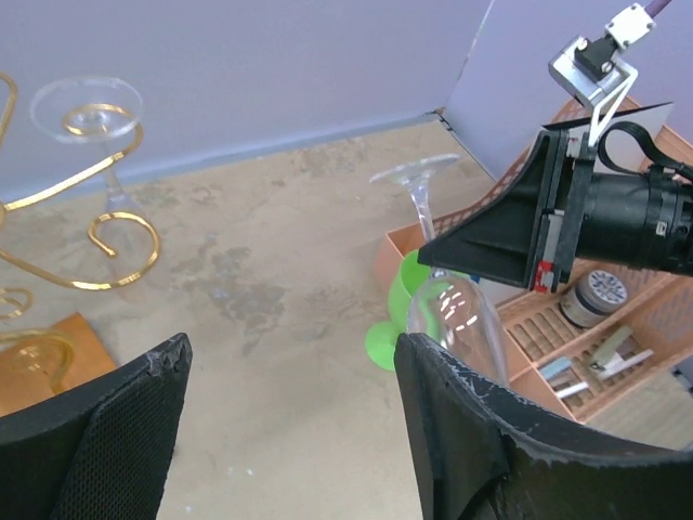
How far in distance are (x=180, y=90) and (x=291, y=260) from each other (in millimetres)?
296

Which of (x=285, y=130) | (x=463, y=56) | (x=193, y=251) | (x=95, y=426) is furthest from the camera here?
(x=463, y=56)

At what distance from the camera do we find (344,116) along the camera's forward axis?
893 mm

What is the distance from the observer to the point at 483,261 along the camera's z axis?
328 mm

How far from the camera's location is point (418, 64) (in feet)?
2.92

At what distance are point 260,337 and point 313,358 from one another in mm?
75

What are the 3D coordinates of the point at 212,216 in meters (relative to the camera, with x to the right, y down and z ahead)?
(-0.207, -0.068, 0.711)

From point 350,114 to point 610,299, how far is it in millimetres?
547

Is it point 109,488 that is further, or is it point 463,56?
point 463,56

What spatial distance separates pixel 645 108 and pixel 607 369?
0.35 metres

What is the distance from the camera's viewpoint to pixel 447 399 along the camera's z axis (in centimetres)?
10.7

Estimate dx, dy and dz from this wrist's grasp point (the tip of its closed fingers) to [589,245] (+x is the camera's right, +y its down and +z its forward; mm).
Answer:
(163, -35, 143)

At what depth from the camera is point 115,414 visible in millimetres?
93

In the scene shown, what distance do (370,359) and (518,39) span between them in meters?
0.64

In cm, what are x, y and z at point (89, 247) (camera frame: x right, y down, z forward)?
(-35.9, -1.7, 63.3)

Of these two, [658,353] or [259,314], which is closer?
[259,314]

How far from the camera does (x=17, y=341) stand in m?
0.52

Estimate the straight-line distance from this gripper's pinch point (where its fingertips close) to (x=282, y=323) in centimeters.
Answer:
49.0

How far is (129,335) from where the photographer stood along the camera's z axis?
1.868ft

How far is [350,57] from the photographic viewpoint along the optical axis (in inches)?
31.15

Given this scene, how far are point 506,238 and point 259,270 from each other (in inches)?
16.70

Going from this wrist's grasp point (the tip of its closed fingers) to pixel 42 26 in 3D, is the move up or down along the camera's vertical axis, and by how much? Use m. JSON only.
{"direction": "up", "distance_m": 0.293}

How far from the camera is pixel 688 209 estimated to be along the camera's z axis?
0.881 feet

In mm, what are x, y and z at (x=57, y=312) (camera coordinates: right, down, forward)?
(-363, 66, 566)

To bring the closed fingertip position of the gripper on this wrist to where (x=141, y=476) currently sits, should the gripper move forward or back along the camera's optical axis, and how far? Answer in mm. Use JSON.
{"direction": "back", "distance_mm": 42}

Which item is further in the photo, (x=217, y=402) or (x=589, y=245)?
(x=217, y=402)

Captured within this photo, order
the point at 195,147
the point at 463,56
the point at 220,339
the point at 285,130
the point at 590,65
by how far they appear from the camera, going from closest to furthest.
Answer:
1. the point at 590,65
2. the point at 220,339
3. the point at 195,147
4. the point at 285,130
5. the point at 463,56
